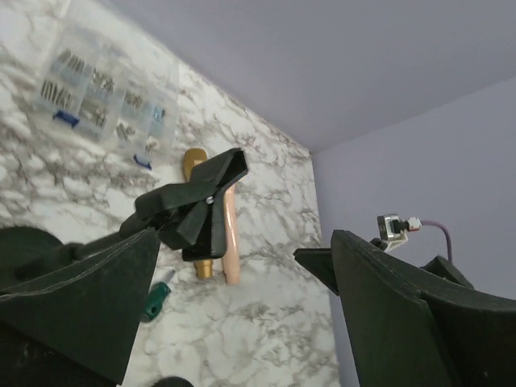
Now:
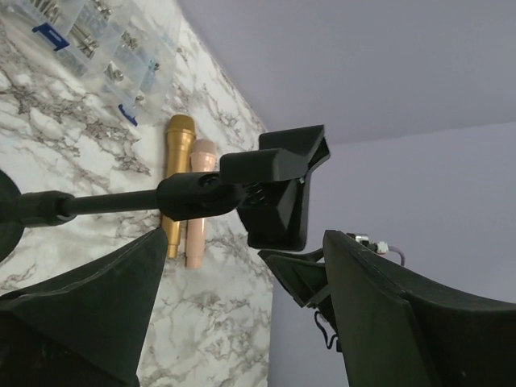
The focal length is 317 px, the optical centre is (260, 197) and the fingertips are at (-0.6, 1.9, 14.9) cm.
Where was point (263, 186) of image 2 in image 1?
[174, 212]
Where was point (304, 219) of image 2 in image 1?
[219, 231]
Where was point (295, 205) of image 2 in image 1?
[205, 223]
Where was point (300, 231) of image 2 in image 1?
[214, 242]
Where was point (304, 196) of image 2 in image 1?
[214, 214]
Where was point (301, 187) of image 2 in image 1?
[211, 207]
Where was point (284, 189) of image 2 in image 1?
[187, 212]
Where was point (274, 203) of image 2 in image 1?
[176, 227]
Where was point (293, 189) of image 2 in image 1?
[202, 209]
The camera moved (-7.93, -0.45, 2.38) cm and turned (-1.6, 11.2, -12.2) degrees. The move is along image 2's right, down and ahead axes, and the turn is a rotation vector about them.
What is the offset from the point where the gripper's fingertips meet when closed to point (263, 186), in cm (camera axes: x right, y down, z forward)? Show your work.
Same point in image 1: (174, 212)
Lens distortion: small
Corrected for the turn = (174, 212) rotated by (1.6, -11.2, 12.2) degrees = (103, 177)
Disparity in x = 103 - 263 = -160 px
Pixels from centre = 103 - 260 = -157 px
Depth = (focal length * move right - pixels from centre * move ahead) / disparity = (317 * (-7.93) - (-157) * 2.38) / (-160) = (-2513.81 - (-373.66)) / (-160) = -2140.15 / (-160) = 13.4 cm
Right of the camera = (x - centre x) * depth / focal length = (263 - 260) * 13.4 / 317 = 0.1 cm
Down from the camera = (y - centre y) * depth / focal length = (186 - 197) * 13.4 / 317 = -0.5 cm
Offset = (right, down, depth) - fingertips = (0.1, -0.5, 13.4) - (-0.6, 1.9, 14.9) = (0.7, -2.4, -1.5) cm
Would closing now pinch that exact spot? no
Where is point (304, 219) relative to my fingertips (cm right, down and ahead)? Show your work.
Same point in image 1: (219, 231)
Lens distortion: small
Corrected for the turn = (219, 231) rotated by (1.6, -11.2, 12.2) degrees = (148, 207)
Disparity in x = 148 - 304 = -156 px
Pixels from centre = 148 - 260 = -112 px
Depth = (focal length * move right - pixels from centre * move ahead) / disparity = (317 * (-7.93) - (-112) * 2.38) / (-156) = (-2513.81 - (-266.56)) / (-156) = -2247.25 / (-156) = 14.4 cm
Right of the camera = (x - centre x) * depth / focal length = (304 - 260) * 14.4 / 317 = 2.0 cm
Down from the camera = (y - centre y) * depth / focal length = (219 - 197) * 14.4 / 317 = 1.0 cm
Offset = (right, down, depth) - fingertips = (2.0, 1.0, 14.4) - (-0.6, 1.9, 14.9) = (2.6, -0.9, -0.5) cm
Would closing now pinch that exact spot? maybe
